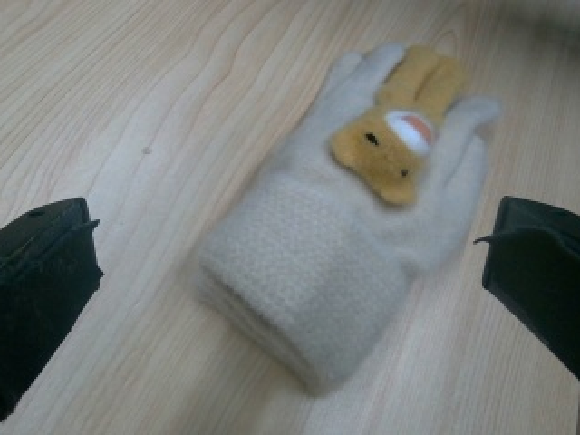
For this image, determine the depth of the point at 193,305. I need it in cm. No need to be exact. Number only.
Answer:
17
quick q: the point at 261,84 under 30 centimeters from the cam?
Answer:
Yes
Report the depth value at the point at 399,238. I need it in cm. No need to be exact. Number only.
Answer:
17
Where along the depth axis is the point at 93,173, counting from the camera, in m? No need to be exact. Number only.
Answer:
0.18
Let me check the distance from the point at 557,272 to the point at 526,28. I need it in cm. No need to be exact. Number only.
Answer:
32
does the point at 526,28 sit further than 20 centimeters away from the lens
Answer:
Yes
